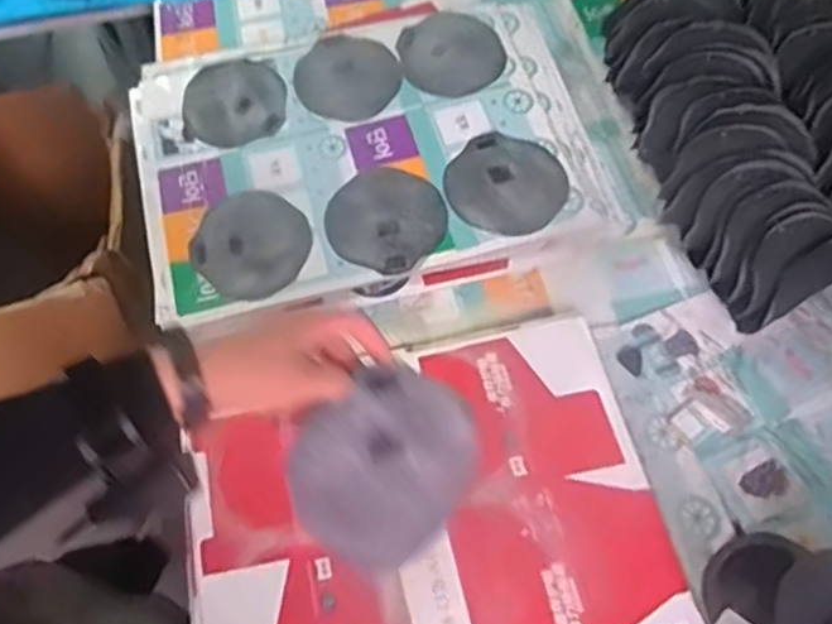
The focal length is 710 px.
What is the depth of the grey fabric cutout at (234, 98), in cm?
100.4
